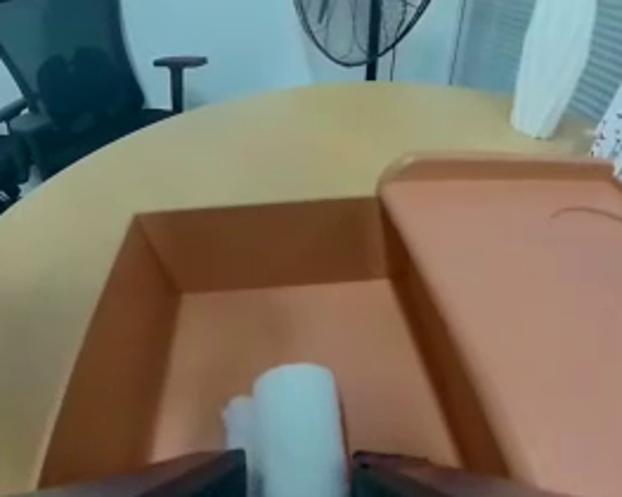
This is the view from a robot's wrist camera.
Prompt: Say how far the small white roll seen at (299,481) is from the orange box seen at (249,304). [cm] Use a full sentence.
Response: Between the small white roll seen at (299,481) and the orange box seen at (249,304), the distance is 10.7 cm.

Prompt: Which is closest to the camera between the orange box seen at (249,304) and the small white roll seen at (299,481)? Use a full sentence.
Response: The orange box seen at (249,304) and the small white roll seen at (299,481) differ in depth, and the closer of them is the small white roll.

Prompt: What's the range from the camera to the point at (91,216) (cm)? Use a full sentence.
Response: Along the camera's viewing axis, the point at (91,216) is 26.6 cm out.

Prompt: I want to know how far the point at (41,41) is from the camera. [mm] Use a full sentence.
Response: The point at (41,41) sits 1052 mm from the camera.

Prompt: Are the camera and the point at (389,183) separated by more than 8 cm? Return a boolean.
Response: true

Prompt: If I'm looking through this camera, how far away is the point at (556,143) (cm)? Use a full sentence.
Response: The z-distance from the camera to the point at (556,143) is 41.4 cm.

